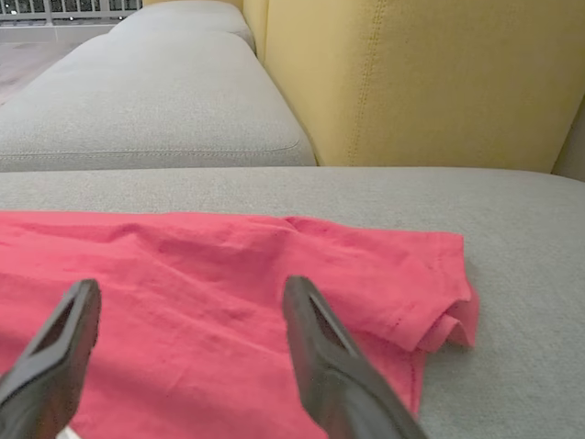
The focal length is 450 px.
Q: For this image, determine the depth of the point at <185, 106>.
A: 72.9 cm
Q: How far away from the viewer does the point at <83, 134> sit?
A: 62.8 cm
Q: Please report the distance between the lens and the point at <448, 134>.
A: 66.9 cm
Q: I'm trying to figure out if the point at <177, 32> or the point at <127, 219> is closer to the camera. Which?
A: the point at <127, 219>
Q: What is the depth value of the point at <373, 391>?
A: 7.4 cm
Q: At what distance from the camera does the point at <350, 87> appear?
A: 65.5 cm
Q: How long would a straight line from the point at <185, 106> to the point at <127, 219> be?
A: 50.1 cm
